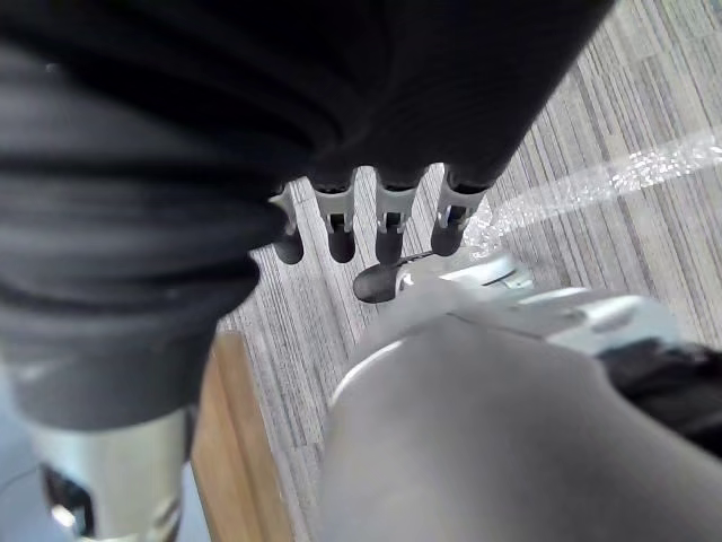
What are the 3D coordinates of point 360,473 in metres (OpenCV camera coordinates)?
(0.005, 0.057, 0.110)

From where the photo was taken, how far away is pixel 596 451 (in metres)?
0.085

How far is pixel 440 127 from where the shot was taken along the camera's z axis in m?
0.087

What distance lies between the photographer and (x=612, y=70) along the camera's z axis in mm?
549

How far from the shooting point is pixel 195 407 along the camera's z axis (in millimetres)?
70

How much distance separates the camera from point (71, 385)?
2.09 inches

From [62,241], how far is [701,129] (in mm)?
750

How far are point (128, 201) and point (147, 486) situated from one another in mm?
48

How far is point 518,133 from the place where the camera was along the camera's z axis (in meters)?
0.095

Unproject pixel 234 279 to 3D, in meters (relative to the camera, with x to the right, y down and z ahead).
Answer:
(-0.020, -0.001, 0.066)

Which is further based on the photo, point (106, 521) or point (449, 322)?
point (449, 322)

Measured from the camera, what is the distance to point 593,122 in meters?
0.563

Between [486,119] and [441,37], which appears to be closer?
[441,37]

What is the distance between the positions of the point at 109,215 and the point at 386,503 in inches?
3.63

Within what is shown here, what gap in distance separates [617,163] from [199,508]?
0.825 meters

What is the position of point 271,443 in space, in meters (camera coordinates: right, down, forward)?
(-0.155, 0.331, 0.759)

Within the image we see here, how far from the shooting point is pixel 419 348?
0.157 metres

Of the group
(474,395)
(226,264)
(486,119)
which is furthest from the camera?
(474,395)

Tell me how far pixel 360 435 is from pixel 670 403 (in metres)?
0.091

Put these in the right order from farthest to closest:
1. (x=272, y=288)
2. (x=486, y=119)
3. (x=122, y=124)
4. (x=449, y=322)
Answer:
1. (x=272, y=288)
2. (x=449, y=322)
3. (x=486, y=119)
4. (x=122, y=124)

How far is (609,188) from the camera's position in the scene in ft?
1.826

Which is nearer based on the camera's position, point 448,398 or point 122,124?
point 122,124

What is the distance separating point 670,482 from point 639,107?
2.211ft
